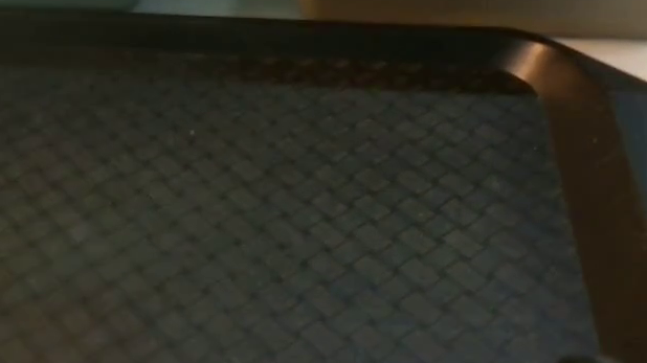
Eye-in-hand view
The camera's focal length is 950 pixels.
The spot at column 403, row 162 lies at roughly 35 centimetres from the camera.
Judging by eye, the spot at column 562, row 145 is 36 centimetres from the camera.
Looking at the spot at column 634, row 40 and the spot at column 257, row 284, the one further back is the spot at column 634, row 40.
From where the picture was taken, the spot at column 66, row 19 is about 40 centimetres away.
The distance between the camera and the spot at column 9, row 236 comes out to 32 centimetres.
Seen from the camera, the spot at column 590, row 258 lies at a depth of 31 centimetres.
